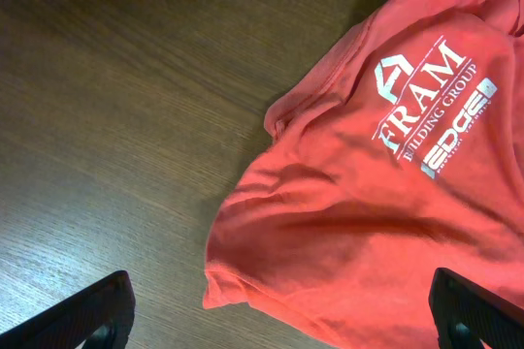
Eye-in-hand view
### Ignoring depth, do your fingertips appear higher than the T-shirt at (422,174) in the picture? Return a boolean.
False.

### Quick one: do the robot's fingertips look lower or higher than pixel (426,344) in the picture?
In the picture, the robot's fingertips appear higher than pixel (426,344).

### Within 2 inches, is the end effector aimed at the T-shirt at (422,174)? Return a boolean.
False

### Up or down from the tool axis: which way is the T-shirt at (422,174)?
Move down.

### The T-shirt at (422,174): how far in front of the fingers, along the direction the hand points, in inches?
The T-shirt at (422,174) is 6.3 inches ahead.

